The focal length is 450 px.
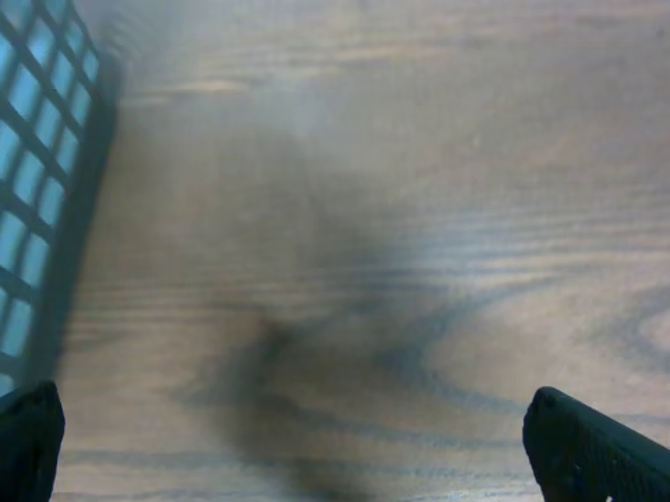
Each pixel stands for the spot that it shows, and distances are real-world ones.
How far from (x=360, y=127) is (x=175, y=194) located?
0.134 meters

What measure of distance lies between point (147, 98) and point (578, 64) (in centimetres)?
31.2

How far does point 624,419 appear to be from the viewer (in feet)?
0.736

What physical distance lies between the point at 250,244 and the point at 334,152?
8.4 centimetres

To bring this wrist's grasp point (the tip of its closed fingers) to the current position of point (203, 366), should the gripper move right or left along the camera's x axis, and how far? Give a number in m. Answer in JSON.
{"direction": "left", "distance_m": 0.066}

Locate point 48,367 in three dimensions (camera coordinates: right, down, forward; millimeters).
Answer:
(-163, 66, 244)

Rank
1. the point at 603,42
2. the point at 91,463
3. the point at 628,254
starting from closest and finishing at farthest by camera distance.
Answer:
the point at 91,463 < the point at 628,254 < the point at 603,42

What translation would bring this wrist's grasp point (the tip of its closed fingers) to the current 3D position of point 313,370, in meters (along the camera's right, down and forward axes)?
(-0.004, 0.030, 0.148)

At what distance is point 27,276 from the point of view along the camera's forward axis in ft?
0.719

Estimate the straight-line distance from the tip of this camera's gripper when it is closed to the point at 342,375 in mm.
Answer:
150

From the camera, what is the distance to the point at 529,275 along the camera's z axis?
258 mm

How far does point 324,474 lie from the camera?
221 millimetres

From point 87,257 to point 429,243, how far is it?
0.708 ft

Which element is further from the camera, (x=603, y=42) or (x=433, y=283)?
(x=603, y=42)

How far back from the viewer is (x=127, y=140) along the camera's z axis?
32.3cm

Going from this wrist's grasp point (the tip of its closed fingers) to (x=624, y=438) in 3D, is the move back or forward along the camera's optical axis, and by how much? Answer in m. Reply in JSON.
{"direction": "back", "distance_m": 0.019}

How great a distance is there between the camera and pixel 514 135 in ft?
0.981

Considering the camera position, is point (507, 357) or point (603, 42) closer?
point (507, 357)

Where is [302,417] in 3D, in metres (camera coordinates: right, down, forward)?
(-0.017, 0.086, 0.233)

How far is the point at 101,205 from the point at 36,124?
8.0cm

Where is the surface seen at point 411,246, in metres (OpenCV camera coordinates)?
(0.044, -0.003, 0.271)

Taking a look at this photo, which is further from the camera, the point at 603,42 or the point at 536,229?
the point at 603,42

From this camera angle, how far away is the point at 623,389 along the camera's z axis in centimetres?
23.0

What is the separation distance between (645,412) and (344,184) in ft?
0.648

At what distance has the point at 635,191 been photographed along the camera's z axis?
27.6 cm

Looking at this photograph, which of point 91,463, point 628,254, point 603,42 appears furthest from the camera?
point 603,42

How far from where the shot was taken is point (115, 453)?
230 mm
